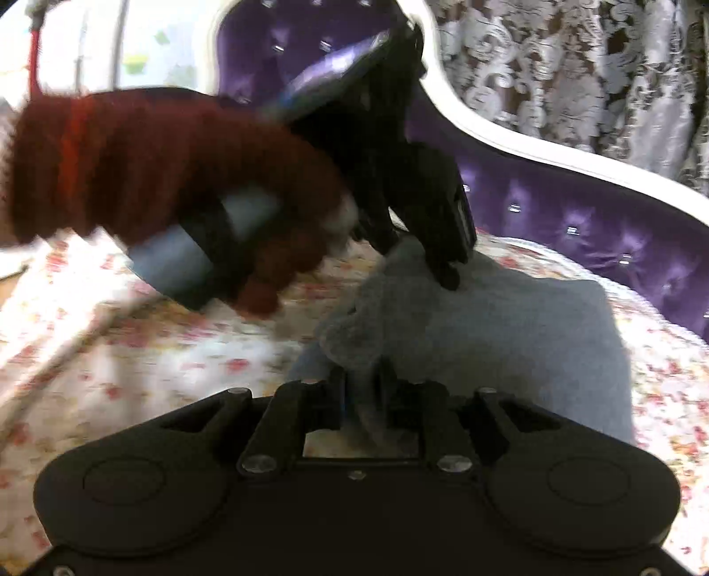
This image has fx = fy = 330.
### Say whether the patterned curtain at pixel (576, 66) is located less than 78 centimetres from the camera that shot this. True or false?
True.

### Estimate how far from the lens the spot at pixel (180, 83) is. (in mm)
549 millimetres.

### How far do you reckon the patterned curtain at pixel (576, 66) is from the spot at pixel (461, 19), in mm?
241 millimetres.

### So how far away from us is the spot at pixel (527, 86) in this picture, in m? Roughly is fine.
0.42 metres.

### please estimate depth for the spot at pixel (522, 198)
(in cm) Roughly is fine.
43 centimetres.

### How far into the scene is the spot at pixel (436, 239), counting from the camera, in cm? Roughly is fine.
18 centimetres.

